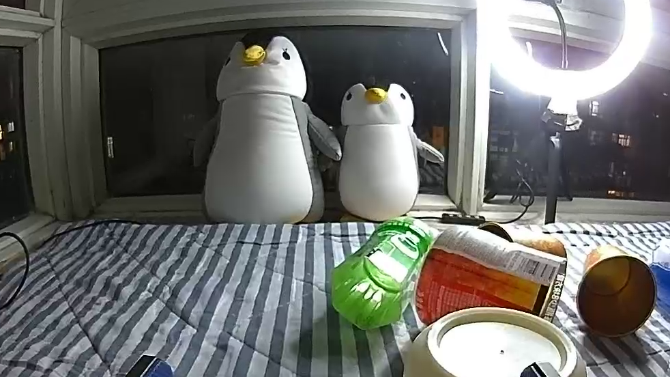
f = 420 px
**Looking at the green bottle, how wide is it? [m] No need to be exact.**
0.05 m

**Report the point-to-point distance between the green bottle at column 372, row 281 and the copper cup at column 615, row 299. [m] No need to be exact.**
0.23 m

